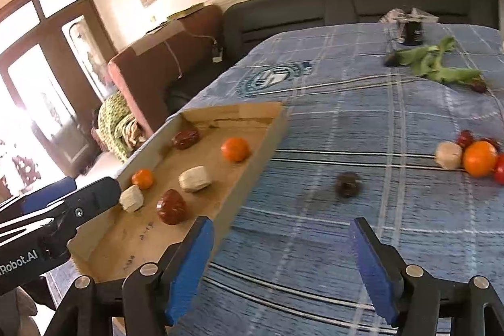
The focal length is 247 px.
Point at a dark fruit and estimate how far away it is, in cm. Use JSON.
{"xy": [348, 183], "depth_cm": 21.3}
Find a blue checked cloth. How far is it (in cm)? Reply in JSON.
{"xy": [364, 128], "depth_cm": 28.4}
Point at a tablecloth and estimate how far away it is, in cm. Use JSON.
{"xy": [404, 240], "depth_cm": 17.1}
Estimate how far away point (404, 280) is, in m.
0.067
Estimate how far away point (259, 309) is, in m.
0.164
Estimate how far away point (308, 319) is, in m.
0.148
